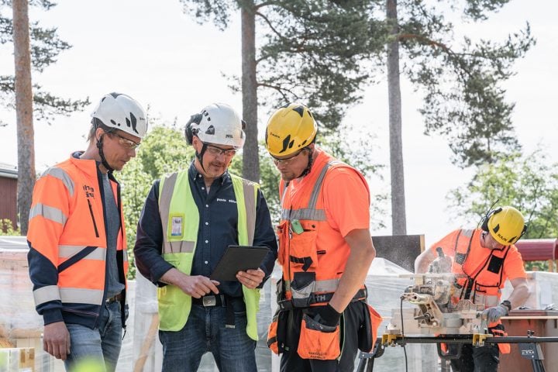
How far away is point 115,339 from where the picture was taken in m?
4.75

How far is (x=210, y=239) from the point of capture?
4848mm

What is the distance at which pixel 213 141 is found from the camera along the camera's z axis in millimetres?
4879

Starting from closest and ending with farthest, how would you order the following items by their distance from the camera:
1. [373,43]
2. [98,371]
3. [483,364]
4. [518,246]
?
[98,371] → [483,364] → [518,246] → [373,43]

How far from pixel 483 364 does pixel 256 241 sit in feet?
11.9

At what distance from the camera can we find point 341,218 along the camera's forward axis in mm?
4578

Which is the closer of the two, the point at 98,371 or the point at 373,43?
the point at 98,371

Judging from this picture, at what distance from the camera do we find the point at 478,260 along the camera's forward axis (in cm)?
812

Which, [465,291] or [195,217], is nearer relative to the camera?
[195,217]

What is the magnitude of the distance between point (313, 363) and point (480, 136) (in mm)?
22202

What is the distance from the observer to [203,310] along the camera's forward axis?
15.7 ft

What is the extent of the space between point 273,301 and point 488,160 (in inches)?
842

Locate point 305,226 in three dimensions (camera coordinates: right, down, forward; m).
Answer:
(0.15, 0.23, 4.77)

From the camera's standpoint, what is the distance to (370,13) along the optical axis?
2136cm

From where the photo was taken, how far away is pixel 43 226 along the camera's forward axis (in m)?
4.38

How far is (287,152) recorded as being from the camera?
4.79 m

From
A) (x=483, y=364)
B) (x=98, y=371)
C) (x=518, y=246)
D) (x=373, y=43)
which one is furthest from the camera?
(x=373, y=43)

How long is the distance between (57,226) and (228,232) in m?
0.98

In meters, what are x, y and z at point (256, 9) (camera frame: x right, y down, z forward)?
(-0.56, -4.36, 20.80)

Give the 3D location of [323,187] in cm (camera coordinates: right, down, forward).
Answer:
(25, 1, 474)

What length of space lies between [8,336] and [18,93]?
451 inches

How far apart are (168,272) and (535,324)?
5.00 m

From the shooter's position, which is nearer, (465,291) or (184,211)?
(184,211)
